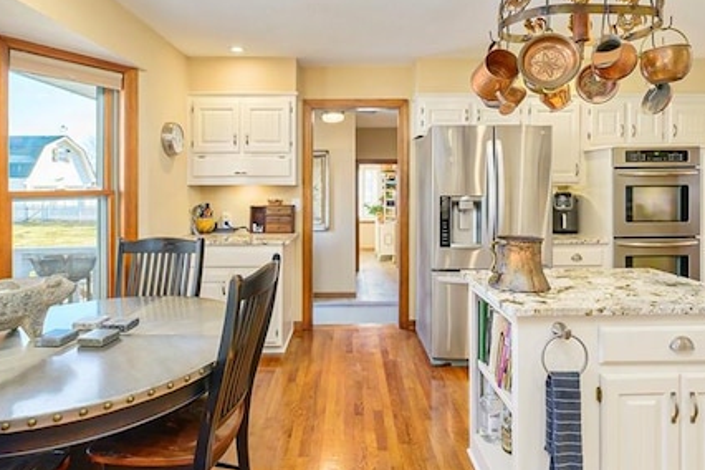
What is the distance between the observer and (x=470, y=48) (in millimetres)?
3755

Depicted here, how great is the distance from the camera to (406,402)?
3061 mm

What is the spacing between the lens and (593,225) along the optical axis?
3968mm

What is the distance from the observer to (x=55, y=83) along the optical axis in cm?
292

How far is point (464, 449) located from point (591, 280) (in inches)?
42.9

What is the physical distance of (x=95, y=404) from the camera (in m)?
1.37

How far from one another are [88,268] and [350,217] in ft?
11.1

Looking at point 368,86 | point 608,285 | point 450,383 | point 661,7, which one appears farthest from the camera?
point 368,86

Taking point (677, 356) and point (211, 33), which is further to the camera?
point (211, 33)

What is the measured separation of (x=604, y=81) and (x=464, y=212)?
1.78m

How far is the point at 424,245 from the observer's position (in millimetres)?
3847

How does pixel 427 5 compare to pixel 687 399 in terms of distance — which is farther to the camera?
pixel 427 5

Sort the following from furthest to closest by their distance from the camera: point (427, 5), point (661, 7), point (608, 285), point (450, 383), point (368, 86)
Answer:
point (368, 86), point (450, 383), point (427, 5), point (608, 285), point (661, 7)

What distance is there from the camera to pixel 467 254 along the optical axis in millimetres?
3608

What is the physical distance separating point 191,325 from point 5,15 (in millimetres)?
1699

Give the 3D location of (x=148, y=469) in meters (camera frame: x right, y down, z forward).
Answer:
(-0.66, 0.75, 1.64)

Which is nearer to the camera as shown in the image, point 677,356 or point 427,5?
point 677,356

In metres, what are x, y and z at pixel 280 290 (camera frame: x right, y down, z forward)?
(-0.57, 0.43, 3.89)

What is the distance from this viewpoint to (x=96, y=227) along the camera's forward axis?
3297 mm

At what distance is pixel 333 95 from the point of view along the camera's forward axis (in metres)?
4.39

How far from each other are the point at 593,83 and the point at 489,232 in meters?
1.72

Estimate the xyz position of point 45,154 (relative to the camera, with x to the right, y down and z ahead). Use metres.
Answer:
(-1.82, -0.49, 2.89)

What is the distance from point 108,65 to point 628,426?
3.45 m
